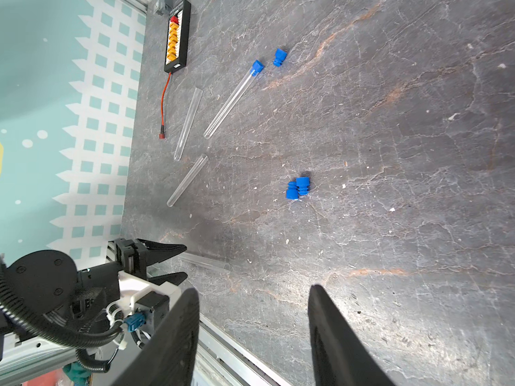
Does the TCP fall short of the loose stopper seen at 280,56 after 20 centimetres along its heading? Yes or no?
yes
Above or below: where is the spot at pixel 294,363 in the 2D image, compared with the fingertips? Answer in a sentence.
The spot at pixel 294,363 appears below the fingertips in the 2D image.
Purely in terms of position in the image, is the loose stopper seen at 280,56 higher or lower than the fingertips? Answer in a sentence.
The loose stopper seen at 280,56 is higher in the image.
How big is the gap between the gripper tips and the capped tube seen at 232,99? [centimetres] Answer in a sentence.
Distance from the claw tips to the capped tube seen at 232,99 is estimated at 36.4 centimetres.
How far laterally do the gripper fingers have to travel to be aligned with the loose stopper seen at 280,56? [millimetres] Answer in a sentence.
The side offset from the fingertips to the loose stopper seen at 280,56 works out to 40 millimetres right.
